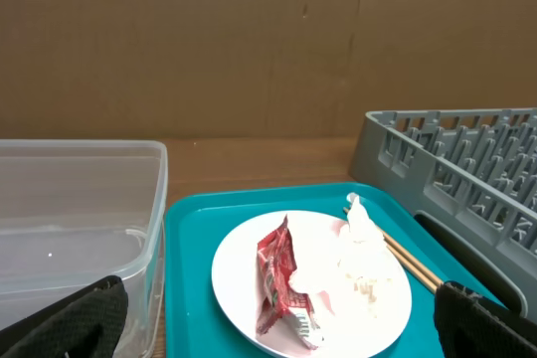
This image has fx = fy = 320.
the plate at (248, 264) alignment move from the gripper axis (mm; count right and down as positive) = [-34, 147]
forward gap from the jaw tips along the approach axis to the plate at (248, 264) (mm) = 185
